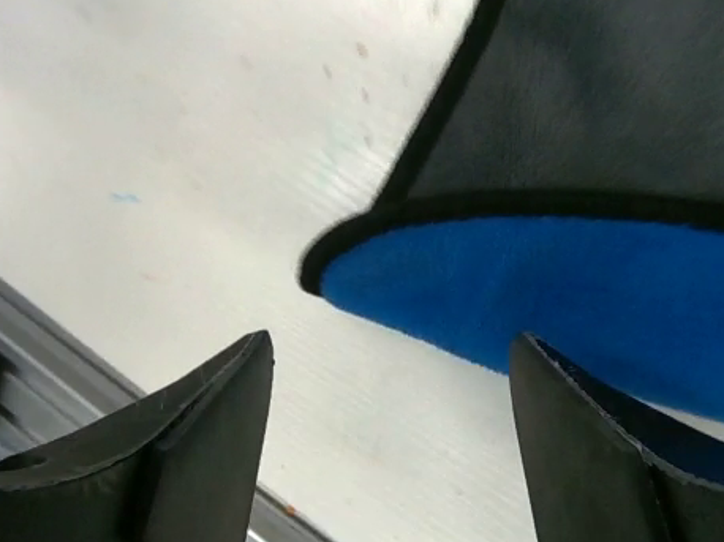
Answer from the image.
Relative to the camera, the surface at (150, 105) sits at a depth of 277 mm.
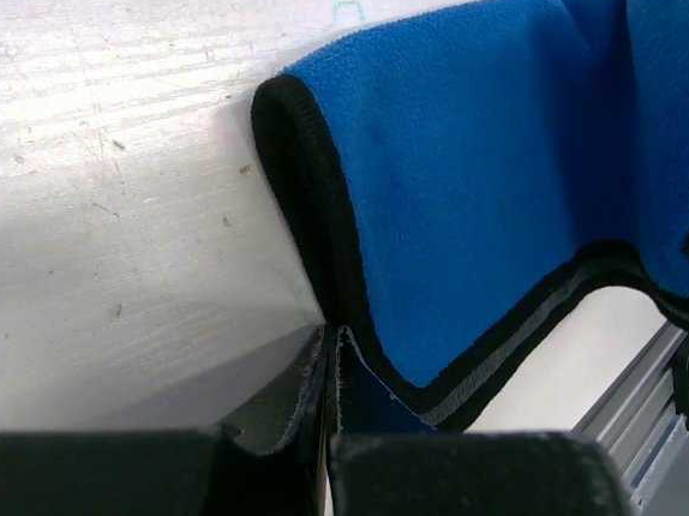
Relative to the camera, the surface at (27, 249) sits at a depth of 104 mm.
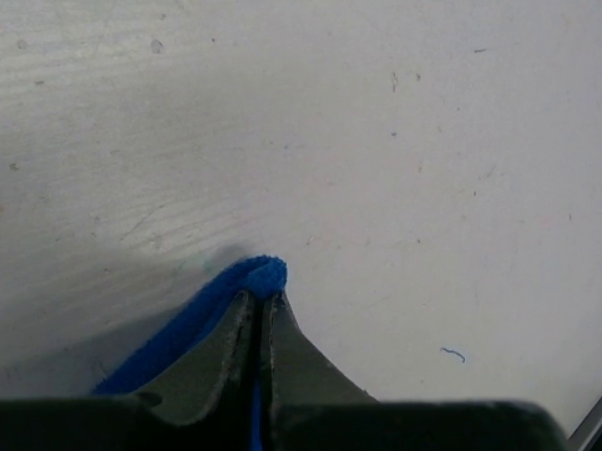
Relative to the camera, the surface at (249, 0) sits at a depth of 144 mm.
